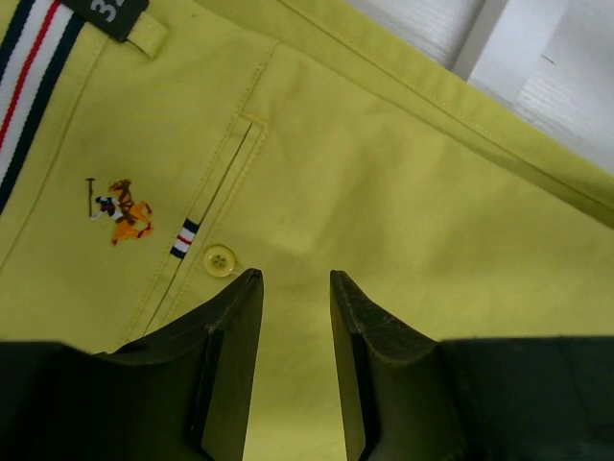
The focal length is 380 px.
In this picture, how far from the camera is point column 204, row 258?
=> ~7.0 in
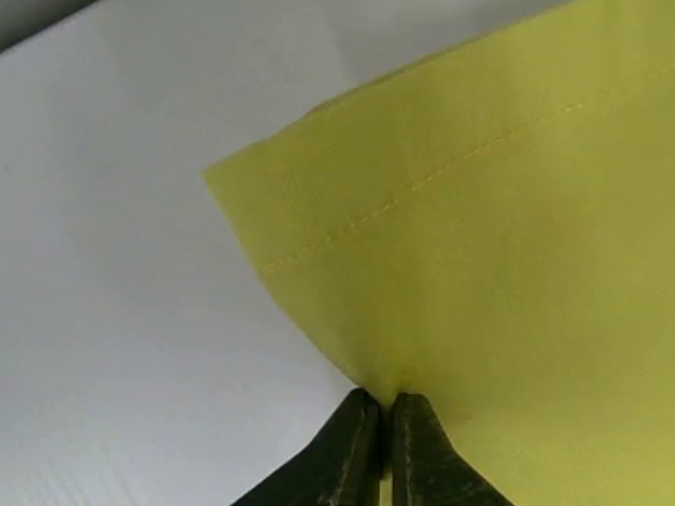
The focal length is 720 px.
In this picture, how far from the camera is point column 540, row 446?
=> ~5.9 in
